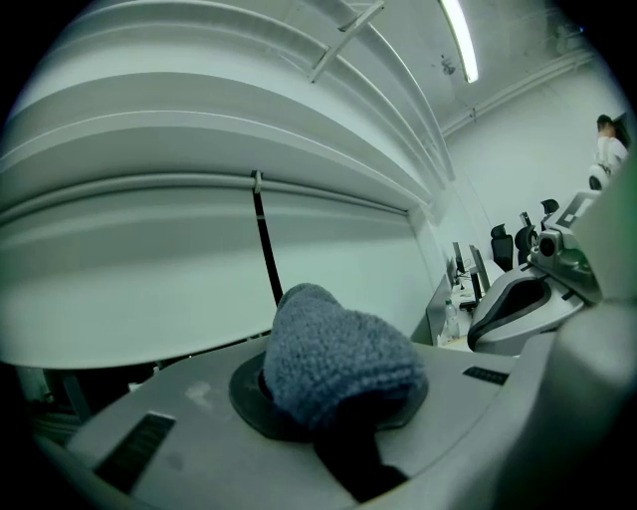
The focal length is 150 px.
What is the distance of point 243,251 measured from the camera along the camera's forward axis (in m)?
0.488

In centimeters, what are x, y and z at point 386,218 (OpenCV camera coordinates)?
(59.3, -30.9, 126.2)

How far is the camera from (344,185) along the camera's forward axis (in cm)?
86.5

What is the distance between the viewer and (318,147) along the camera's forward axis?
606 mm

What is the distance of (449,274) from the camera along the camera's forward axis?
1.377 metres

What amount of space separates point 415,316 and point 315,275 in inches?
38.49

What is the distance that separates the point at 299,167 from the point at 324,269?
0.476 meters

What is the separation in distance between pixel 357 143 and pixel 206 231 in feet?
3.031

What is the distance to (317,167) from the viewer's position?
2.161 feet

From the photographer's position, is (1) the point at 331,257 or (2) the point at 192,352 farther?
(1) the point at 331,257

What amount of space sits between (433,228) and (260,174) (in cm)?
194.5

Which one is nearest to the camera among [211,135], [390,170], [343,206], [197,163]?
[211,135]

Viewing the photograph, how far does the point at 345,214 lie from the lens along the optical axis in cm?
90.9

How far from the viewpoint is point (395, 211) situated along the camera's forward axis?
4.632 feet

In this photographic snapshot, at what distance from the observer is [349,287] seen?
0.720m

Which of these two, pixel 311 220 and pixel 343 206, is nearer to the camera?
pixel 311 220

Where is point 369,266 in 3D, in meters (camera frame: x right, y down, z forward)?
(0.296, 0.080, 0.871)
